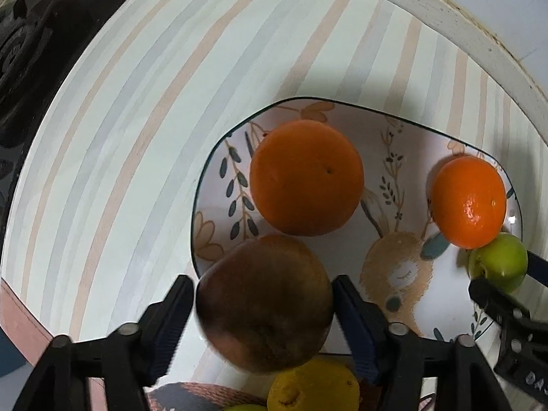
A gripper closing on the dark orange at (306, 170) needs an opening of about 6 cm.
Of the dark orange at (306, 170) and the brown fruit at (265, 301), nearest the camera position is the brown fruit.
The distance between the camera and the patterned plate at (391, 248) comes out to 16 cm.
